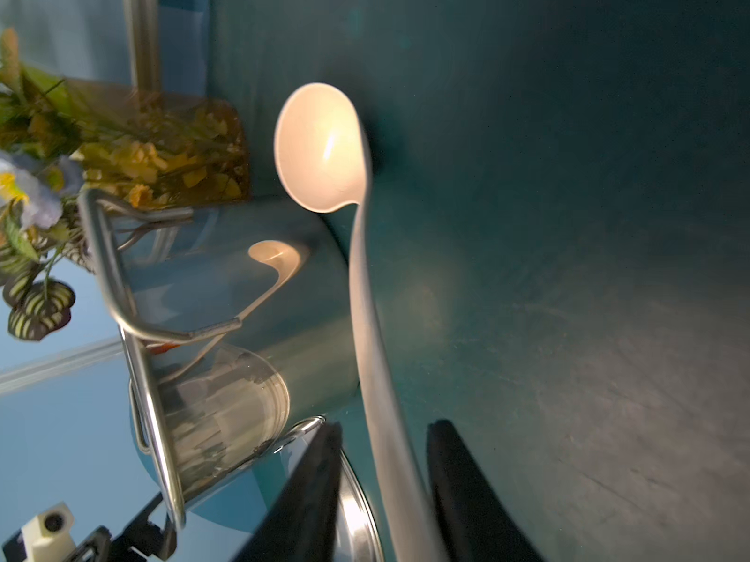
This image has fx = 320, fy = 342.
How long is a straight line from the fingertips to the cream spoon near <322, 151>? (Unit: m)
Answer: 0.211
